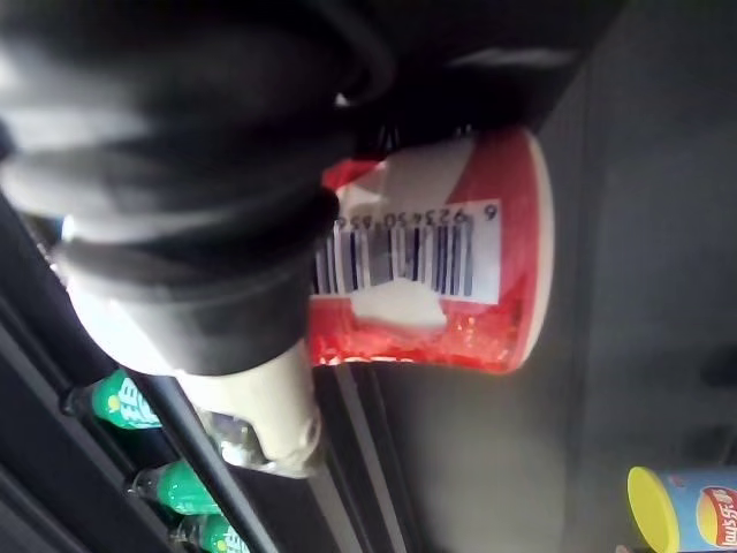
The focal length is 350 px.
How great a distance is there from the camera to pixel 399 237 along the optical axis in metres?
0.084

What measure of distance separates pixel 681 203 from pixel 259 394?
1.172 ft

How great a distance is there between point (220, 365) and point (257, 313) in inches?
0.55

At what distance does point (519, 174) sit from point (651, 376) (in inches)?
15.98

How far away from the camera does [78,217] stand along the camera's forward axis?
51 mm

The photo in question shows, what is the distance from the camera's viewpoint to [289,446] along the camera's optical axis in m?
0.085

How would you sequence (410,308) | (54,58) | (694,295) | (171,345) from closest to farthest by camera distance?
(54,58) < (171,345) < (410,308) < (694,295)

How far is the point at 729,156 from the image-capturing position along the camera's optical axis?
10.05 inches

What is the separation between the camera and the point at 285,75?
4.9cm

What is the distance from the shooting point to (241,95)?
0.046 m

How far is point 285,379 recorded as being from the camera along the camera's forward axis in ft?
0.251

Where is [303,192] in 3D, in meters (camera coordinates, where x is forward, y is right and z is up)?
(0.061, -0.010, 0.017)

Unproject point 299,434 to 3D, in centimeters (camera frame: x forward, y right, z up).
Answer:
(8.5, -1.4, -3.6)

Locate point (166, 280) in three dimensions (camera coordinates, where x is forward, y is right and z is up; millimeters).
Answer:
(56, -31, 2)

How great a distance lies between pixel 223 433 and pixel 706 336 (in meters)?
0.441

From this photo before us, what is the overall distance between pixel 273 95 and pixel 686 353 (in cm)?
45.3

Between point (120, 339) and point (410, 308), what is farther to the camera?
point (410, 308)

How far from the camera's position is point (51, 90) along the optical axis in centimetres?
3.9

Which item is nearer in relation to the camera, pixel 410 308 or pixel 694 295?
pixel 410 308

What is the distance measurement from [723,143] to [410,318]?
1.066ft

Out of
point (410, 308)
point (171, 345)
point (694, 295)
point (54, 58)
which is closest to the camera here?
point (54, 58)

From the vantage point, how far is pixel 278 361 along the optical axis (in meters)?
0.074
